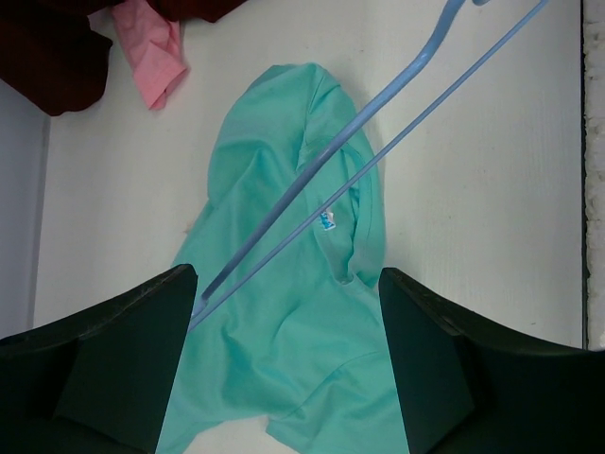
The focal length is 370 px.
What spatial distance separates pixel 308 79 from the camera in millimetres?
383

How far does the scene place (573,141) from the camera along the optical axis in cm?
36.3

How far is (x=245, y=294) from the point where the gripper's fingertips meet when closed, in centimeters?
29.0

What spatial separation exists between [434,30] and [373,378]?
0.389 m

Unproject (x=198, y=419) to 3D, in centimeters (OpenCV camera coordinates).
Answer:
(-10.7, 20.0, 39.4)

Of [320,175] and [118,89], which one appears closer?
[320,175]

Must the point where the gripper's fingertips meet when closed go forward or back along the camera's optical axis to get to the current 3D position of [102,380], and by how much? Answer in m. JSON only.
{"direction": "back", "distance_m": 0.068}

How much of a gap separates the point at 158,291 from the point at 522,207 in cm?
37.7

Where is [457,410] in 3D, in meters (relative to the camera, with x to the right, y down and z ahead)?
(0.033, 0.037, 0.076)

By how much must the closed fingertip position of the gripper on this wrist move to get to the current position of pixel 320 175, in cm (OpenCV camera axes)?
(3.0, -8.0, 25.9)

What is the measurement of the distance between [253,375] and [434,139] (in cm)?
33.2

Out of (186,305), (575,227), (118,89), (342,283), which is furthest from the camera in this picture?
(118,89)

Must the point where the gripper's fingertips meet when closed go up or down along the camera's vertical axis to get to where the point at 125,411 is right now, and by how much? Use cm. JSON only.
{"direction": "down", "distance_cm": 2.8}

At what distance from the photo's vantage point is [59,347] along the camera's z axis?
0.068 m

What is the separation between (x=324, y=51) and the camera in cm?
44.4

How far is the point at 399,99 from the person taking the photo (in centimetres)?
41.5

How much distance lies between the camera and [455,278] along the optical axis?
38.6 centimetres

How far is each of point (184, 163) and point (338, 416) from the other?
364 mm

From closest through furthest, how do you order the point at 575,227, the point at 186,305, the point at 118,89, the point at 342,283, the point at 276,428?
the point at 186,305 → the point at 342,283 → the point at 575,227 → the point at 276,428 → the point at 118,89

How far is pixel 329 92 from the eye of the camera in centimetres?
37.7

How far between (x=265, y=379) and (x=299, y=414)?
0.177ft

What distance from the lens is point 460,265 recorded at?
0.385 metres

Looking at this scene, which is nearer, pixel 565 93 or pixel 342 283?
pixel 342 283

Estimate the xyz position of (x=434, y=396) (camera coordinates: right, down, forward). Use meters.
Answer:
(0.033, 0.040, 0.088)

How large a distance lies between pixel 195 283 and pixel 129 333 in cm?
5.8

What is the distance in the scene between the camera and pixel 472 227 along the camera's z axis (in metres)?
0.384

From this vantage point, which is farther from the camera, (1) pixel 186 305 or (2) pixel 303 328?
(2) pixel 303 328
